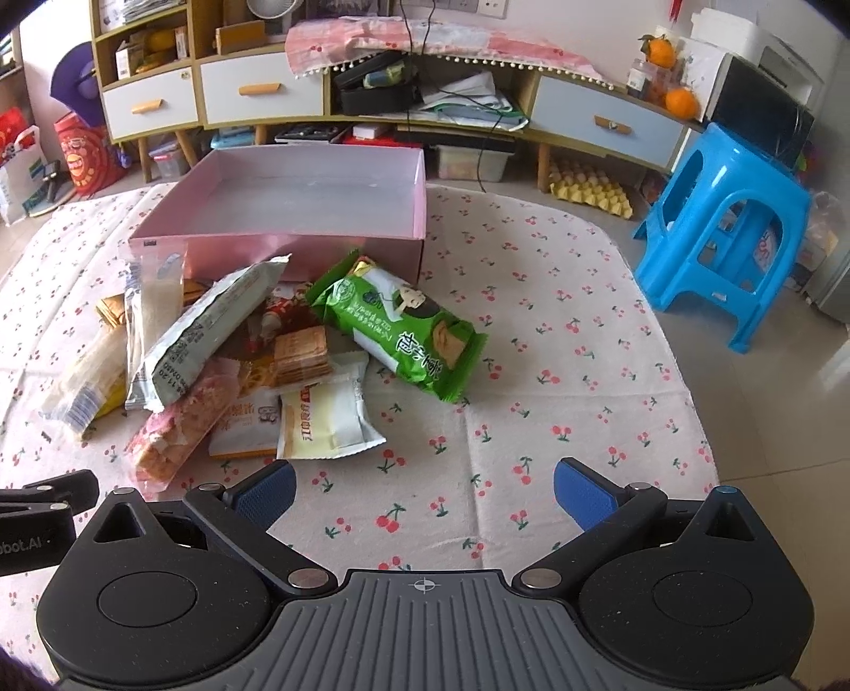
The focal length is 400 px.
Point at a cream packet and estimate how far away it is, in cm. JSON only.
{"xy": [326, 415], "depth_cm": 21.4}
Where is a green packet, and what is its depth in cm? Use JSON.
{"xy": [403, 330], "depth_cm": 22.5}
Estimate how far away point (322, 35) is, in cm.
68.9
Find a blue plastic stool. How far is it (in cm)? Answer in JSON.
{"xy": [728, 234], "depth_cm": 86.0}
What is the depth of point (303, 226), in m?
0.34
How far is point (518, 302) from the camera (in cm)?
31.2
